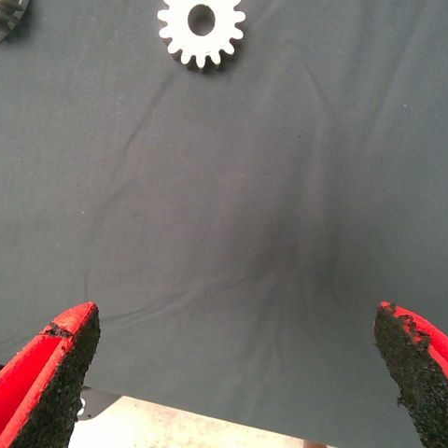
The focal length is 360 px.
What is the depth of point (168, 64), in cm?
23.8
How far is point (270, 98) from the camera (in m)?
0.244
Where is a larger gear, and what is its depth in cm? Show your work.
Position in the image: (186, 42)
Edges: (160, 35), (243, 35)
Span in pixels = 243 − 160 = 83 px
Real span ≈ 4.8 cm
Distance from the camera = focal length × real span ÷ span in pixels = 360 × 4.8 ÷ 83 = 20.8 cm
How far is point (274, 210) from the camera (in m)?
0.265
